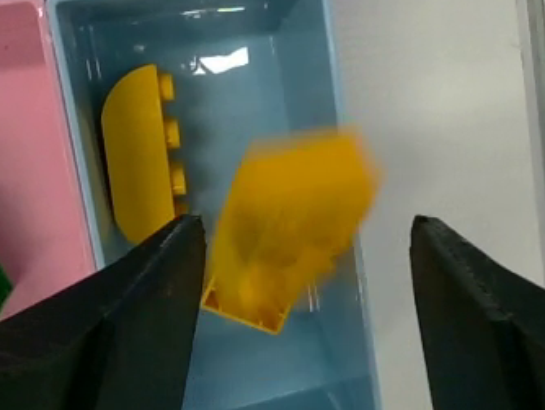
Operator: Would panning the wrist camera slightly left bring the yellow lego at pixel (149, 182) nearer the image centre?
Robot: yes
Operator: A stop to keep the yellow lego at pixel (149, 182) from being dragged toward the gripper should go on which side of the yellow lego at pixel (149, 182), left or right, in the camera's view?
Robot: right
